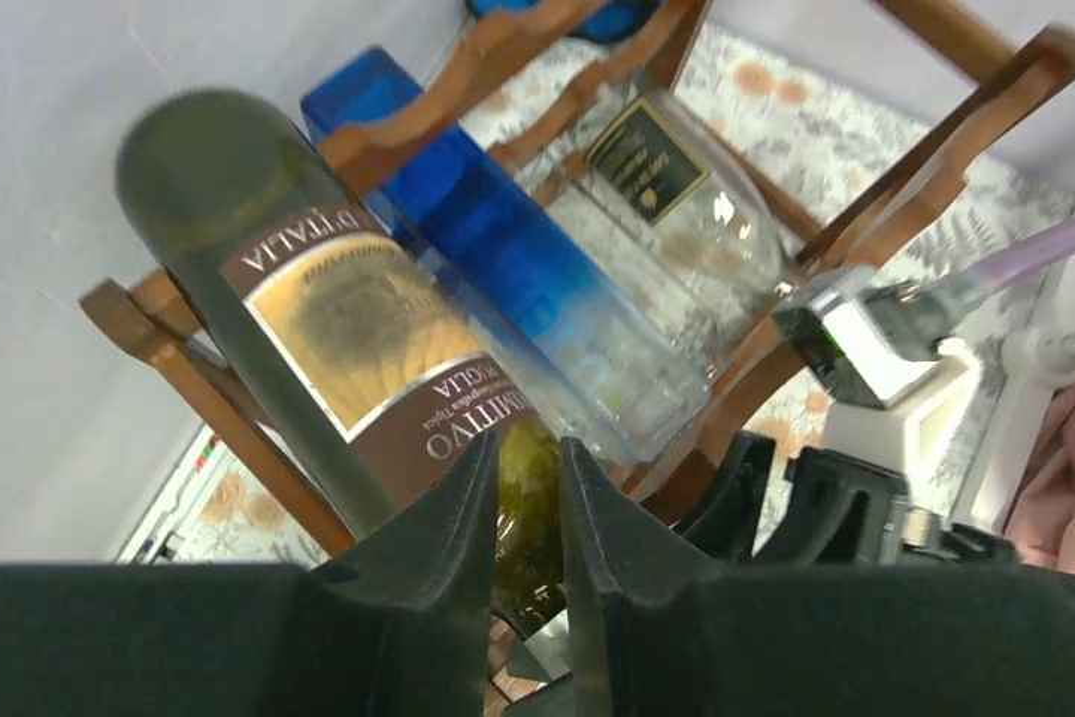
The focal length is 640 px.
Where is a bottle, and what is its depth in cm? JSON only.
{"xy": [372, 377], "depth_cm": 19.3}
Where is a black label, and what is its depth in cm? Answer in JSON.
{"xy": [641, 157], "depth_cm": 49.5}
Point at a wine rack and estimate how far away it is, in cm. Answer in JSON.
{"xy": [144, 317], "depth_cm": 25.2}
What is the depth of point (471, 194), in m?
0.371
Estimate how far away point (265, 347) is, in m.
0.202
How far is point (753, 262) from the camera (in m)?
0.541
